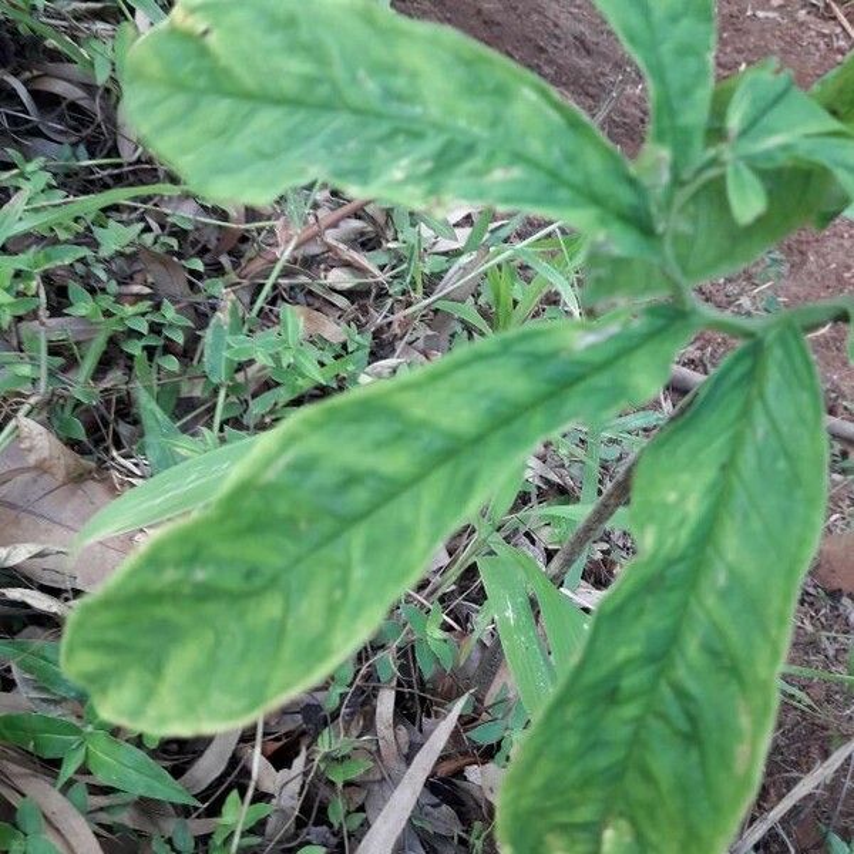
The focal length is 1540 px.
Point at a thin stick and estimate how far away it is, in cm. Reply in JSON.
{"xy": [251, 784], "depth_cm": 74.2}
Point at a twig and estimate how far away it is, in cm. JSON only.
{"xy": [594, 521], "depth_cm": 60.0}
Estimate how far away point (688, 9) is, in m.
0.523
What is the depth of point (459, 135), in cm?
49.4
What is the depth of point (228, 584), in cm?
45.8
